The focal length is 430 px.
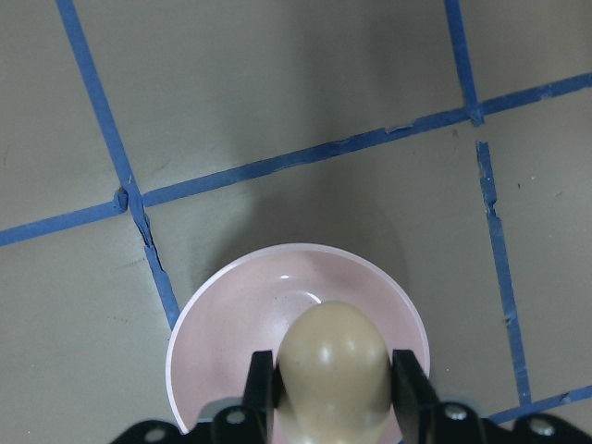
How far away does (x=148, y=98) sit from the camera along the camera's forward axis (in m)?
0.28

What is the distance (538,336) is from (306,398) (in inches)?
10.29

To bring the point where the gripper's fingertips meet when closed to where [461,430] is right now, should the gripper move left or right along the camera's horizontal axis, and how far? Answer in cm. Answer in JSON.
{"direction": "right", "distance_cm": 2.7}

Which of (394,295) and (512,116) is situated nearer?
(394,295)

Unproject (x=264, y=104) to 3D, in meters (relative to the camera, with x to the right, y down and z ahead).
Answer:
(-0.023, -0.078, 0.283)

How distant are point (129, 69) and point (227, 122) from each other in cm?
6.9

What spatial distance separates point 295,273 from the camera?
0.29m

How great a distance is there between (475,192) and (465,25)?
0.369ft

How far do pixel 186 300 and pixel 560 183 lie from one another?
28.0 cm

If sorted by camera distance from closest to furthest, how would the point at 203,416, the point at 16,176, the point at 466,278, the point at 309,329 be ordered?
the point at 203,416 < the point at 309,329 < the point at 16,176 < the point at 466,278

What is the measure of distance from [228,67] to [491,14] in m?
0.18

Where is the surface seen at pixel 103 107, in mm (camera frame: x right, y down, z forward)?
(-126, -75, 276)

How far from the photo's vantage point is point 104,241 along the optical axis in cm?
29.1

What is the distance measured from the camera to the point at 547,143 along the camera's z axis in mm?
302

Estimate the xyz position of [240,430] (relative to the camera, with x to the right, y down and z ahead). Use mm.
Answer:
(-15, 52, 107)

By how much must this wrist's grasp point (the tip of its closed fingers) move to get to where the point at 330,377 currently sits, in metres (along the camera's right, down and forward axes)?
(-0.002, -0.006, -0.017)

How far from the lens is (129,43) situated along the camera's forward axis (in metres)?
0.27

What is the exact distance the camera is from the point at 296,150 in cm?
29.0

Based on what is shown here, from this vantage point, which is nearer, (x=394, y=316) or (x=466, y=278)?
(x=394, y=316)

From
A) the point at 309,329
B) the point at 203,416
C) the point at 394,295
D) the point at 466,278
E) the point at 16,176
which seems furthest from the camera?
the point at 466,278

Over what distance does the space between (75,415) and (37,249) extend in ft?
0.41

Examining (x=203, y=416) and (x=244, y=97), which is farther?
(x=244, y=97)

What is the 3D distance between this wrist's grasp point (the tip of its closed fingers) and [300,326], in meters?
0.02

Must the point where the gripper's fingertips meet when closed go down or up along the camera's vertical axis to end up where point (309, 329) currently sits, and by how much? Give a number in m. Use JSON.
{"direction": "up", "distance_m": 0.019}

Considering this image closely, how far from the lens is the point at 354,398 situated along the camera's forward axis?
0.466 feet

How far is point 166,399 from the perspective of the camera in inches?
12.37

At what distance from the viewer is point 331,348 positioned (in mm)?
149
